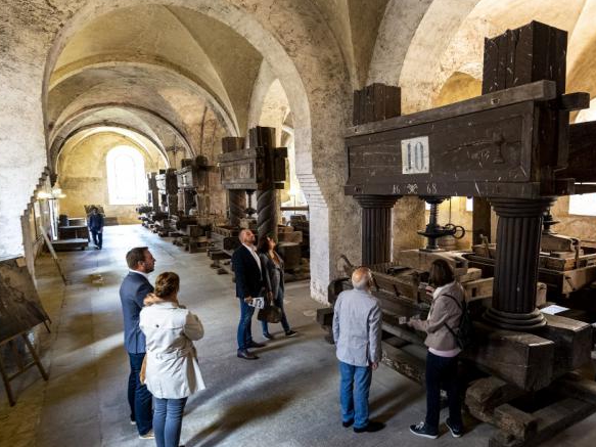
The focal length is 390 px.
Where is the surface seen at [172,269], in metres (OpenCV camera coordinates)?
(-3.22, 1.22, 10.89)

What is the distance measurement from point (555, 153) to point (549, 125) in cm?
23

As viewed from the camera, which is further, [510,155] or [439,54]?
[439,54]

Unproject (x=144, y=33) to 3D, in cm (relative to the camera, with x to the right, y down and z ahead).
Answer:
(-368, -468, 1035)

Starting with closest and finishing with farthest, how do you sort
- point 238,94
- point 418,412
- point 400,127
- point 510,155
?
point 510,155 → point 418,412 → point 400,127 → point 238,94

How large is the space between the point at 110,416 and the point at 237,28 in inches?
236

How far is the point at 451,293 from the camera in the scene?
299 cm

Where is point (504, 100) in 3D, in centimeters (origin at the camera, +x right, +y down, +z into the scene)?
(165, -97, 293)

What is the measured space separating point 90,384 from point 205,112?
12014 mm

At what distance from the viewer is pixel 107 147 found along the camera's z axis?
31.6m

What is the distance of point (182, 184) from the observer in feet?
54.5

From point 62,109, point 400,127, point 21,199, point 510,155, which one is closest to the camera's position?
point 510,155

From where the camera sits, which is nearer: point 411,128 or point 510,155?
point 510,155

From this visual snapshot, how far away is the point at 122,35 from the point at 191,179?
225 inches

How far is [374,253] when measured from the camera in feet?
17.1

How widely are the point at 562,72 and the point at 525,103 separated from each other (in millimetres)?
478

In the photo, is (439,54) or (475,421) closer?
(475,421)

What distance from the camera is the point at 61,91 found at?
14534 mm

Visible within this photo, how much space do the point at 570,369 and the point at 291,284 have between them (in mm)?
6250

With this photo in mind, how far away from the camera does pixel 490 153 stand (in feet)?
10.4

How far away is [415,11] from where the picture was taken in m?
5.49

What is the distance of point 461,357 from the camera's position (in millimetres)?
3523

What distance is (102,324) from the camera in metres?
6.72
